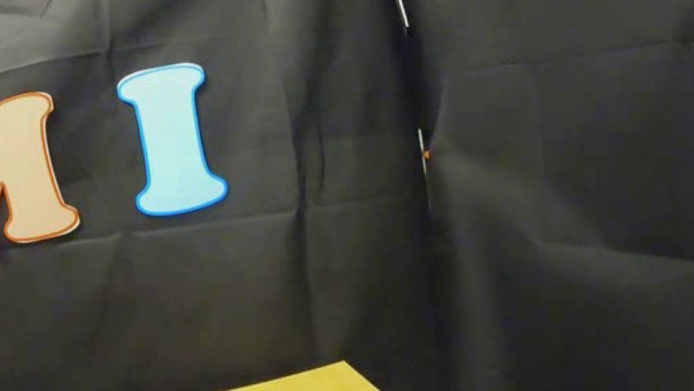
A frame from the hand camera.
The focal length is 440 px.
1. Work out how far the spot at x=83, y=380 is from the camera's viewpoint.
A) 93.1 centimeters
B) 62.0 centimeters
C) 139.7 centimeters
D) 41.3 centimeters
B) 62.0 centimeters
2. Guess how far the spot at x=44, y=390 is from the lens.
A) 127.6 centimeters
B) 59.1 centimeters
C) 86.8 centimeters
B) 59.1 centimeters
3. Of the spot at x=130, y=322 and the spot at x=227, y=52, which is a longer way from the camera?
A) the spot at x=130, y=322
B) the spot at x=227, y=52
B) the spot at x=227, y=52
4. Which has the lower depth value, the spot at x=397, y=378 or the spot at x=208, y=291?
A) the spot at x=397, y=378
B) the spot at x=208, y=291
B) the spot at x=208, y=291
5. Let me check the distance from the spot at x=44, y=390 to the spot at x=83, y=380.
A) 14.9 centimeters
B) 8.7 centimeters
B) 8.7 centimeters
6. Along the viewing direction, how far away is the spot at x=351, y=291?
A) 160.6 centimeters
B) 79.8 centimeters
B) 79.8 centimeters
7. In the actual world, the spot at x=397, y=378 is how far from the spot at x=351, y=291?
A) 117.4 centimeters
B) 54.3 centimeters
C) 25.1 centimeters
C) 25.1 centimeters
